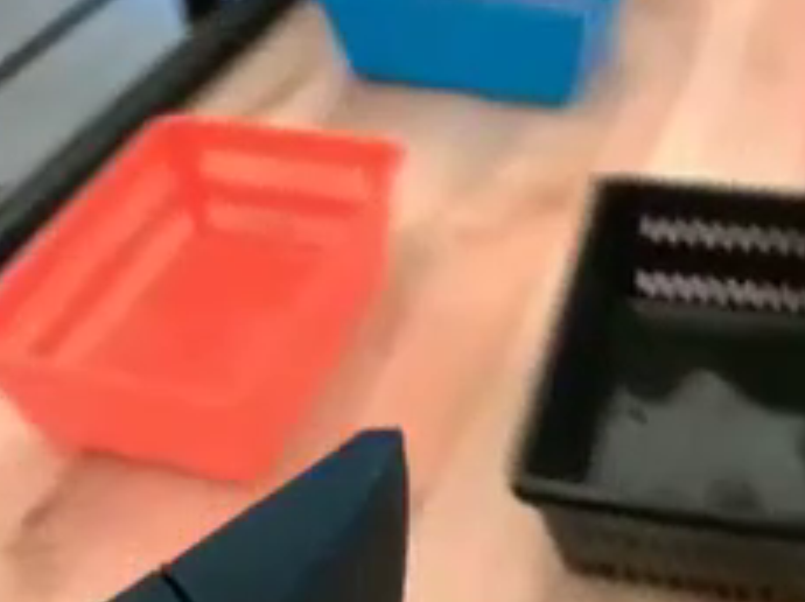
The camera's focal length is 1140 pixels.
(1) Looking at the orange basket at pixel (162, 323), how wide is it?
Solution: roughly 12.1cm
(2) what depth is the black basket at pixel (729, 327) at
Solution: The black basket at pixel (729, 327) sits about 44.1cm away.
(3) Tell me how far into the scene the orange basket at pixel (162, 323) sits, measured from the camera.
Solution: About 45.8cm from the camera.
